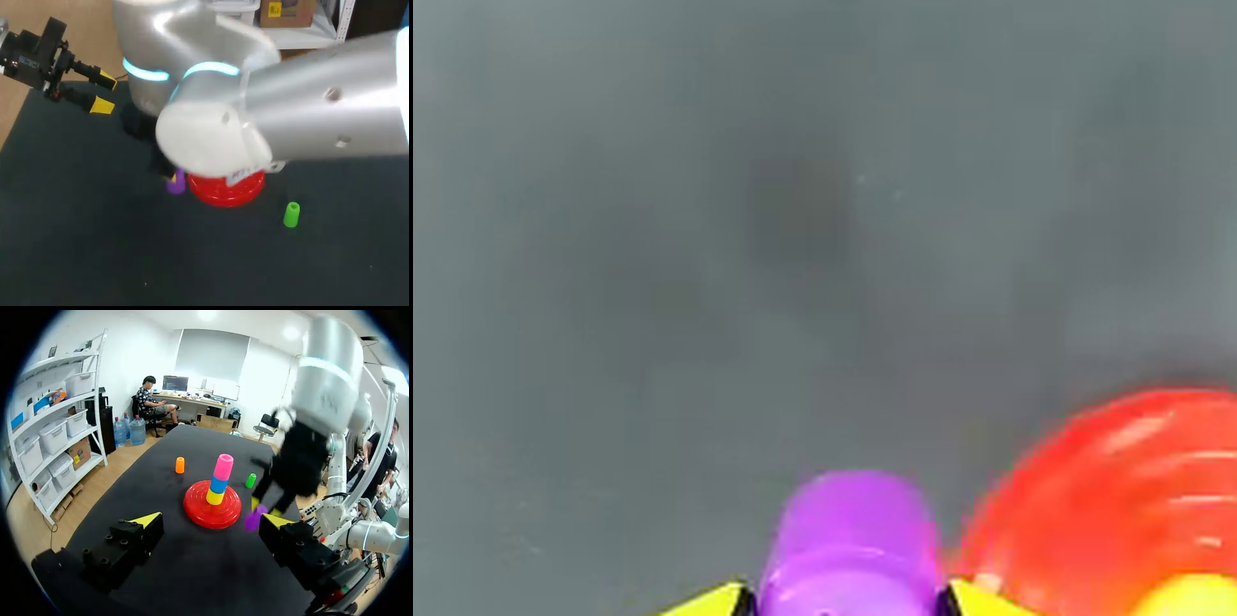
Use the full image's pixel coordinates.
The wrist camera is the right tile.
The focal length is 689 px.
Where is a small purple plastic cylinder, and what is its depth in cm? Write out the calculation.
Position in the image: (849, 572)
Endpoints: (758, 599), (933, 599)
Size in pixels = 933 − 758 = 175 px
Actual size ≈ 2.8 cm
Depth = focal length × actual size / size in pixels = 689 × 2.8 / 175 = 11.0 cm
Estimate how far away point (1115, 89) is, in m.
0.23
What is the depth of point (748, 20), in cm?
21.8
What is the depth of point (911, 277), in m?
0.22
